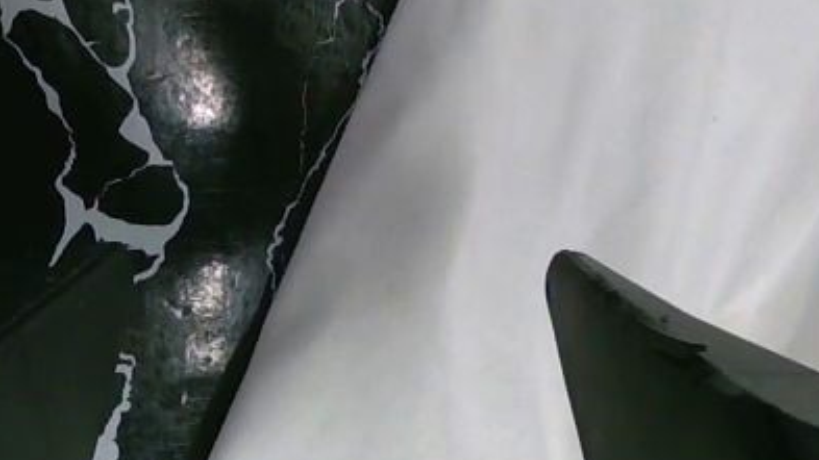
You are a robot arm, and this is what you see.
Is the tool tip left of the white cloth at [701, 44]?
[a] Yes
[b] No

[a] Yes

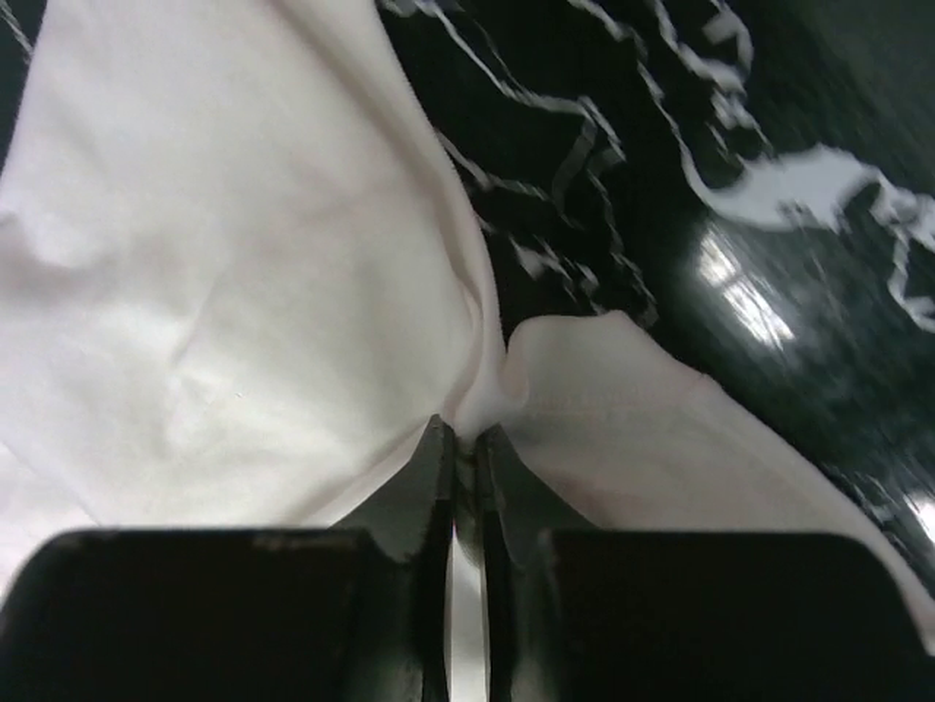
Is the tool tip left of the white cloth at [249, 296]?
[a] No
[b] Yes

[a] No

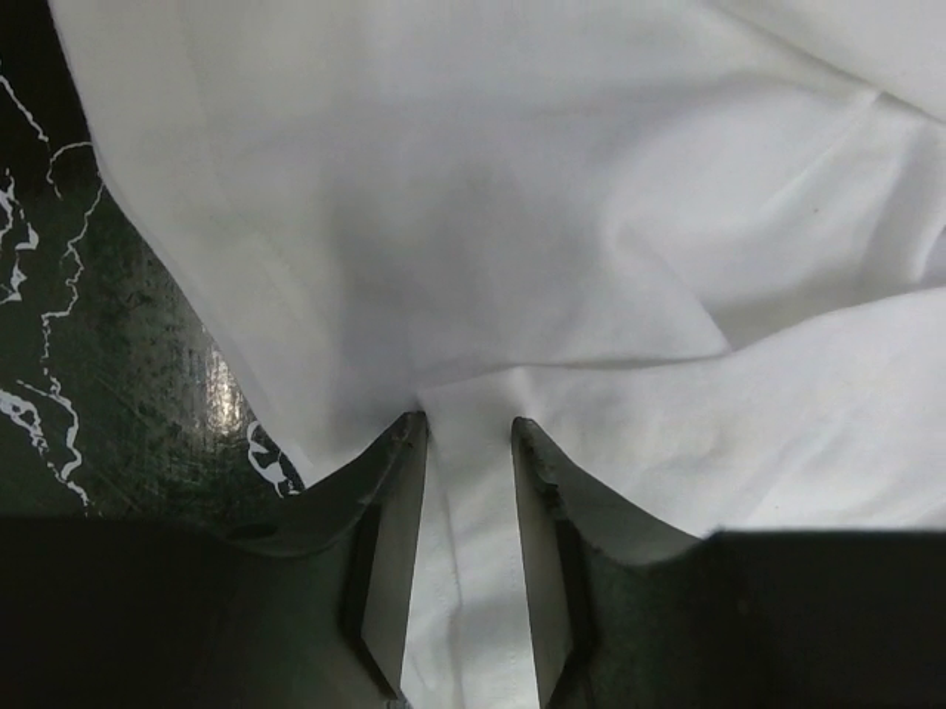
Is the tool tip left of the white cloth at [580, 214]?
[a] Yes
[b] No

[a] Yes

